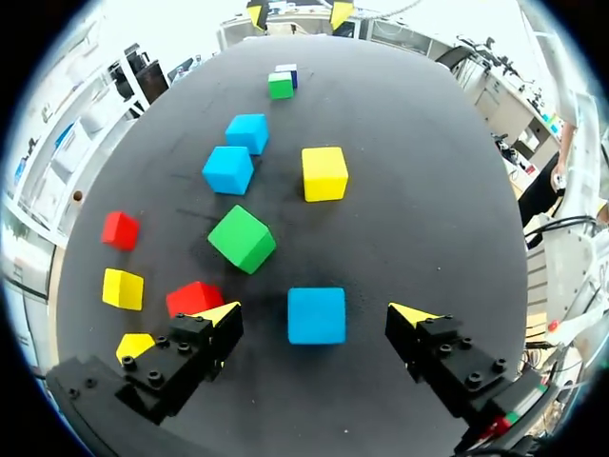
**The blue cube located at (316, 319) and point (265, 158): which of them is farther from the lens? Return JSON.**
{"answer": "point (265, 158)"}

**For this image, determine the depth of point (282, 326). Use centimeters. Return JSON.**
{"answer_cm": 12.4}

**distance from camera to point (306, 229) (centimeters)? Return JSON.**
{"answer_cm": 15.1}

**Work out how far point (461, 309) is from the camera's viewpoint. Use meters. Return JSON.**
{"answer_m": 0.124}

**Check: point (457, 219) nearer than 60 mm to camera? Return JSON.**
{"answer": false}

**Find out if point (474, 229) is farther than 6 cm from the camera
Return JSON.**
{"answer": true}

